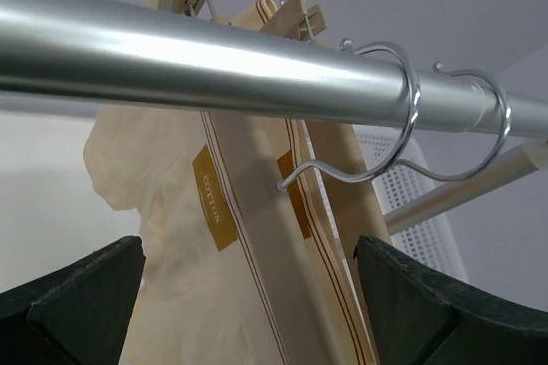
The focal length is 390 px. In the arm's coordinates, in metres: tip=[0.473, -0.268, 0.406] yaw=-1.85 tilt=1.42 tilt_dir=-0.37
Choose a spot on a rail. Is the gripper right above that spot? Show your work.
Rail: at (143, 59)
Where the gripper would land: (90, 359)
Offset right in the image ≈ -0.058 m (measured parallel to the ground, though from here the point appears right of the landing spot)
Offset up in the image ≈ 0.002 m
Image right, in the arm's axes = (cos(yaw), sin(yaw)) = (cos(-1.85), sin(-1.85)) = (-0.276, -0.961)
Image up, in the arm's axes = (-sin(yaw), cos(yaw)) = (0.961, -0.276)
Move = offset right * image right + offset up * image up = -0.058 * (-0.276, -0.961) + 0.002 * (0.961, -0.276) = (0.018, 0.055) m
Target = tip + move = (0.473, -0.268) + (0.018, 0.055) = (0.491, -0.213) m
Length of the move = sqrt(0.018^2 + 0.055^2) = 0.058 m
Lined up (within 0.02 m)? 0.058 >= 0.02, so no
